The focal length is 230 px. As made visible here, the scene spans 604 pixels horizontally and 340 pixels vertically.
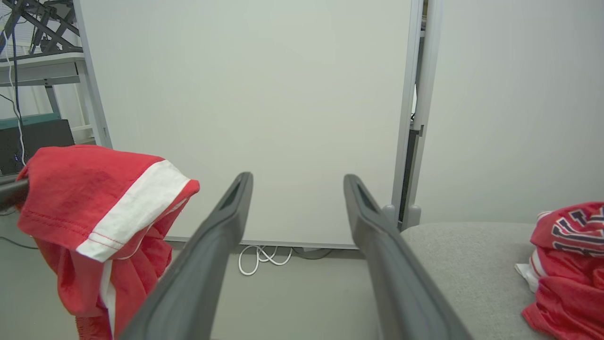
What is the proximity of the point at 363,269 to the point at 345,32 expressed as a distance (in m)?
0.75

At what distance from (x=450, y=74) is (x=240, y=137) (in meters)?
0.62

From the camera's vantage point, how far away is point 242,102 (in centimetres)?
69.4

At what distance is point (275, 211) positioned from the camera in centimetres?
80.8

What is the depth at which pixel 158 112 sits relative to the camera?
73.3cm

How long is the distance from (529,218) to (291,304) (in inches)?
31.54

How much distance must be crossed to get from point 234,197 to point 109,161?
0.541 ft

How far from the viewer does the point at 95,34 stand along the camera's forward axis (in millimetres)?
674

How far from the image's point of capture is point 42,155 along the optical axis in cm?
16.6

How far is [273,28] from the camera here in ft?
2.03

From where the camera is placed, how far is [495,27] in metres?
0.55

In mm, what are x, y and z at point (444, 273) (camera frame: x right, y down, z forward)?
(216, 155, 339)

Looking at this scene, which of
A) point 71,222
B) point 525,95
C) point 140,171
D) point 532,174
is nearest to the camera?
point 71,222

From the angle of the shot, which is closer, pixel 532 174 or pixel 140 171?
pixel 140 171

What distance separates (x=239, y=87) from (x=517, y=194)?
0.91 meters

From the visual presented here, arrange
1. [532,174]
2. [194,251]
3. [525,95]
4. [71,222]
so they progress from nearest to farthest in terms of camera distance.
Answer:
1. [194,251]
2. [71,222]
3. [525,95]
4. [532,174]

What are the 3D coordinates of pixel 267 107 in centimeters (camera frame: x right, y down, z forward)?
(-9.7, -18.6, 69.0)

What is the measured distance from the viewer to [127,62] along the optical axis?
0.69m

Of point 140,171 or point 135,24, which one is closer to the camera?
point 140,171

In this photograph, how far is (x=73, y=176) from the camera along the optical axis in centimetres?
16.7

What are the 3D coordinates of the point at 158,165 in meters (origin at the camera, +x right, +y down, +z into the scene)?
(-0.129, -0.004, 0.208)

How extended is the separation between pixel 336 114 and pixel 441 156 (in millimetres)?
339

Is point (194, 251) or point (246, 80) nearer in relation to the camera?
point (194, 251)
